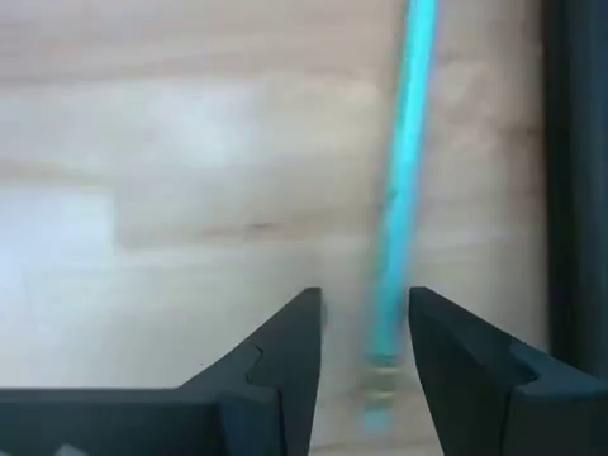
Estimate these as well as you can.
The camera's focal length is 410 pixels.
The depth at the spot at pixel (123, 113) is 10.5 cm.
The depth at the spot at pixel (383, 300) is 10.6 cm.
The depth at the spot at pixel (152, 335) is 10.8 cm.
